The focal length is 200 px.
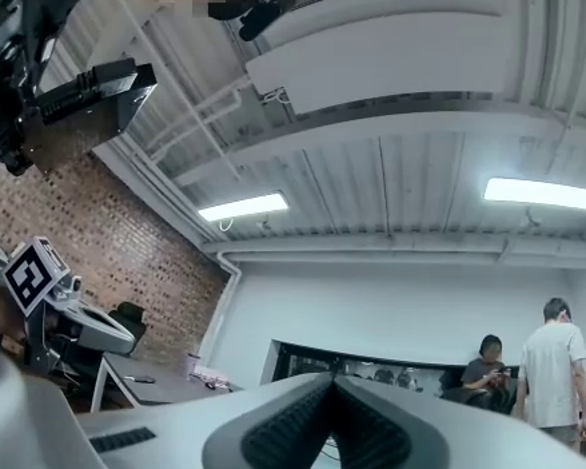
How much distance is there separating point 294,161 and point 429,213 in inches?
62.12

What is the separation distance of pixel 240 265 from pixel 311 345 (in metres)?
1.884

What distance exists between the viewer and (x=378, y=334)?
77.61 inches

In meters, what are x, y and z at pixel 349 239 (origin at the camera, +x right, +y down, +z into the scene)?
(0.605, 0.050, 2.136)

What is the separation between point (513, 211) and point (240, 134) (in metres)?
2.978

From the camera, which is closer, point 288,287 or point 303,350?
point 303,350

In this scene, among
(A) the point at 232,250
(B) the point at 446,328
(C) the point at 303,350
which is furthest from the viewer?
(A) the point at 232,250

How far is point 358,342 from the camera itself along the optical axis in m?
2.023

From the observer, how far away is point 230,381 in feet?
7.476

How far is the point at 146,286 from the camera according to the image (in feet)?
7.663

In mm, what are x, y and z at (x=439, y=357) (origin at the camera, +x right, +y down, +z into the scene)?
(1522, 1278, 1511)

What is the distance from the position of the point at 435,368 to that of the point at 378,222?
185.4 centimetres

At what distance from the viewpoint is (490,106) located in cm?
90.7

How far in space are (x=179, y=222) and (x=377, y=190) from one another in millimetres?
2603

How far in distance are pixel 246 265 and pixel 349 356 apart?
2226 millimetres

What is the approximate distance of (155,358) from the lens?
2.208 m

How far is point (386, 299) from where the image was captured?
2154 millimetres

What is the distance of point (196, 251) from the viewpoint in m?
3.042

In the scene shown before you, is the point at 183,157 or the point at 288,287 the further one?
the point at 288,287

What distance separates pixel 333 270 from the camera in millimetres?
2720

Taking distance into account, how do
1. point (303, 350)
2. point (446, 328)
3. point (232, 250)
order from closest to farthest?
point (446, 328) → point (303, 350) → point (232, 250)

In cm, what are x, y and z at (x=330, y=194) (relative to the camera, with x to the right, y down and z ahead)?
(41.3, -46.1, 226.7)

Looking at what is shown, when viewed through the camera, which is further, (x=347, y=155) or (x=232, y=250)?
(x=232, y=250)
